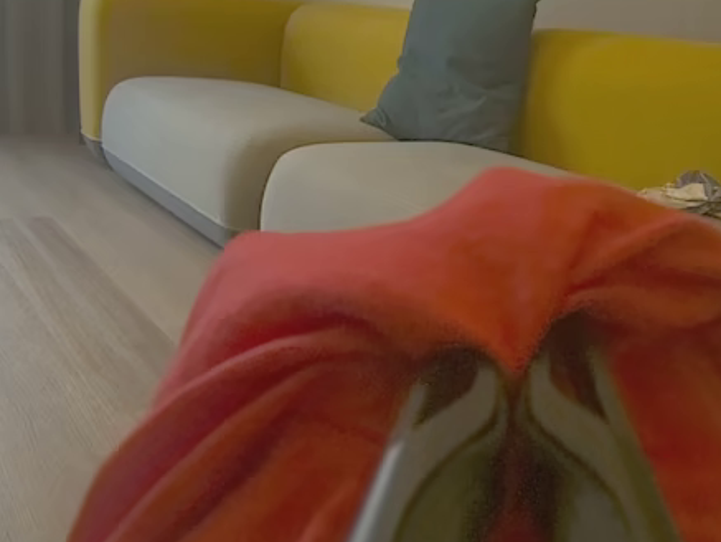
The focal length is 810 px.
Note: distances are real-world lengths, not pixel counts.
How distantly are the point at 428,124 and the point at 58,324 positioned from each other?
0.891m

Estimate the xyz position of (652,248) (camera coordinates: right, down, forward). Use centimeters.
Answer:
(3.7, -0.3, 10.0)

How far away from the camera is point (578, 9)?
2089mm

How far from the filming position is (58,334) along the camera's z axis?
165.8 centimetres

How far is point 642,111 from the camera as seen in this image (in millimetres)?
1609

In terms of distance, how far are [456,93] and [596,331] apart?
189.2 cm

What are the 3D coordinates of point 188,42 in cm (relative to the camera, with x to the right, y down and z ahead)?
(-57.4, -78.2, 288.1)

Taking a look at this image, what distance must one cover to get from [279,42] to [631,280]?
3.015 meters

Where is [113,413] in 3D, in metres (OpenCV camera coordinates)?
(-0.371, 0.216, 1.378)

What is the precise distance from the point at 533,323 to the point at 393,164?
60.26 inches

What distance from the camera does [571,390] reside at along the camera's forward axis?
89 millimetres

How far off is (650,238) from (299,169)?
165.2cm

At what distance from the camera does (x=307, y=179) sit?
5.563 ft

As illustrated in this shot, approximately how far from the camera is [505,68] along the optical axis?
188.0 centimetres

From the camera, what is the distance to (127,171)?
2590mm

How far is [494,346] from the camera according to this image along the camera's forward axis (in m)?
0.092

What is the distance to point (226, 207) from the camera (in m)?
1.972

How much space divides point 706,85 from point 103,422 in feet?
3.970
